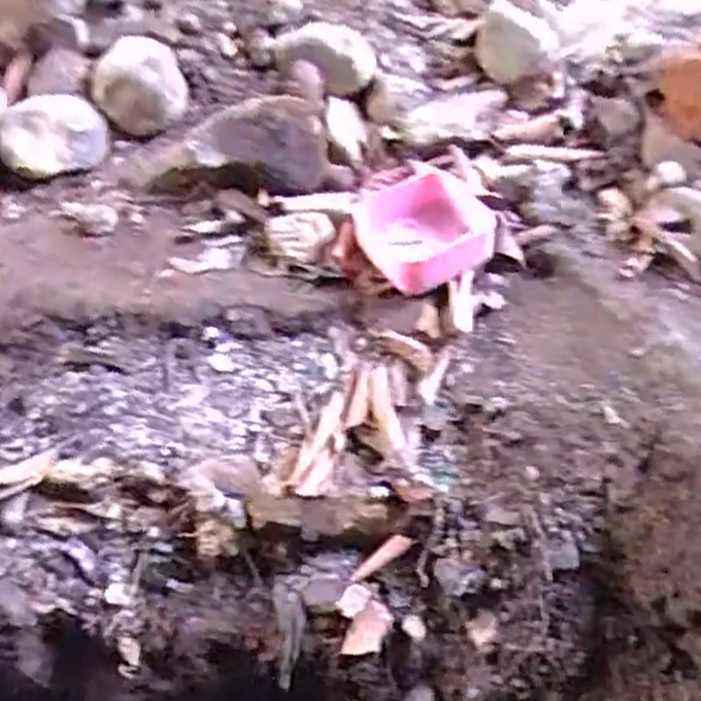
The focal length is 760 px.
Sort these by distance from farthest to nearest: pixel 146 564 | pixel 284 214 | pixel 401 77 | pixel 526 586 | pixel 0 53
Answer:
pixel 401 77 → pixel 0 53 → pixel 284 214 → pixel 146 564 → pixel 526 586

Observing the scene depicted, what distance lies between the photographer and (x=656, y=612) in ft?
2.021

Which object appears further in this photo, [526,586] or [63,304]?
[63,304]

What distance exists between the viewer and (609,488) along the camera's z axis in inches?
24.83

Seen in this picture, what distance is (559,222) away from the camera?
0.835m

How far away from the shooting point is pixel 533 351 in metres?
0.727

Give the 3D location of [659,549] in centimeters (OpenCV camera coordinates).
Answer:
(24.4, 15.8, 60.8)

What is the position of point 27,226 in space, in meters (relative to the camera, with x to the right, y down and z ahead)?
(-0.357, -0.137, 0.836)

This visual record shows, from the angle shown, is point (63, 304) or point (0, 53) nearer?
point (63, 304)

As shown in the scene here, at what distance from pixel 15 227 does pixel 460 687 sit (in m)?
0.654

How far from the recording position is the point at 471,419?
696mm

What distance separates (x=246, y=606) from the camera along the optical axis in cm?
70.9

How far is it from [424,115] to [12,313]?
1.762 ft

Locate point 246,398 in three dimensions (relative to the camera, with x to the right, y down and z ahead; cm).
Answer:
(-10.3, 4.8, 75.6)

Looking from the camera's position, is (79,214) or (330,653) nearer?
(330,653)

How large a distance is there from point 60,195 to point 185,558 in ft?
1.461

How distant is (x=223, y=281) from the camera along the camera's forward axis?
0.807 m

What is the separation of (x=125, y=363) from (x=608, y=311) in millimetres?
471

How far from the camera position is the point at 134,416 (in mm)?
736

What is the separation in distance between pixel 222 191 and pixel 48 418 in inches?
12.63

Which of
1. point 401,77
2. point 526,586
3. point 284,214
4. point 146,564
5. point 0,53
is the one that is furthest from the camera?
point 401,77

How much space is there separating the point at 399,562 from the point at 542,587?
0.129m

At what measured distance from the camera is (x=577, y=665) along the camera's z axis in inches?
26.24
